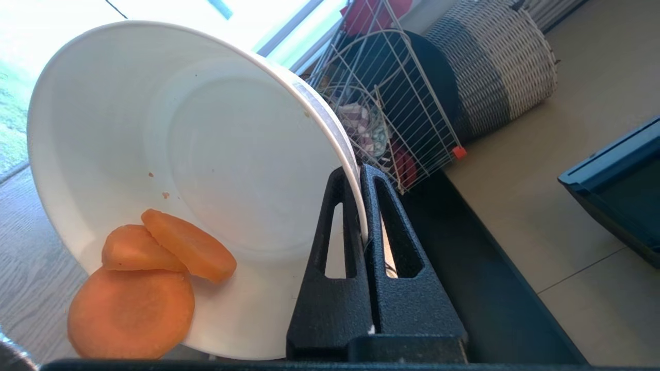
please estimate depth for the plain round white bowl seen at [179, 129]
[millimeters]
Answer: approximately 160 mm
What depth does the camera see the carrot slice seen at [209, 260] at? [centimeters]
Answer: approximately 16.4 cm
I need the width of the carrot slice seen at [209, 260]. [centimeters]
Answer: approximately 1.9 cm
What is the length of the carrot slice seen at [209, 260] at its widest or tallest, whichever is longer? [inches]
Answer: approximately 1.9 in
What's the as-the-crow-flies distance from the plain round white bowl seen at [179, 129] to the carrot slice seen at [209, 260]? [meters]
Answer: approximately 0.066 m
